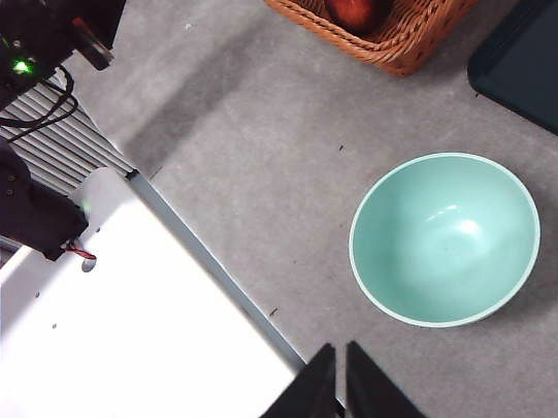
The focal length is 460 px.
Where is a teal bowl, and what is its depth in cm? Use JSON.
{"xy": [445, 237], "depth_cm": 34.7}
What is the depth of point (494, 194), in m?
0.317
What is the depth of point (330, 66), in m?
0.454
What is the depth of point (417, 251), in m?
0.350
